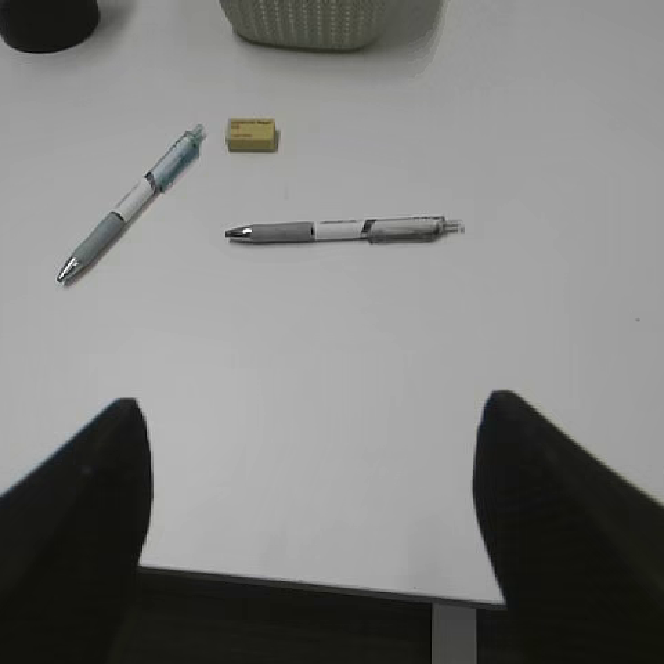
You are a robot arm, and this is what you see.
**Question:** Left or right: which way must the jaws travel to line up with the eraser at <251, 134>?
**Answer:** Left.

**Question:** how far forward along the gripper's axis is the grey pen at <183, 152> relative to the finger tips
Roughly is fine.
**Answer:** 36 cm.

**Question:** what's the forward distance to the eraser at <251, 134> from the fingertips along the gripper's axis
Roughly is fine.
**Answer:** 36 cm.

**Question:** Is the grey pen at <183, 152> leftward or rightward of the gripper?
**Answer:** Left.

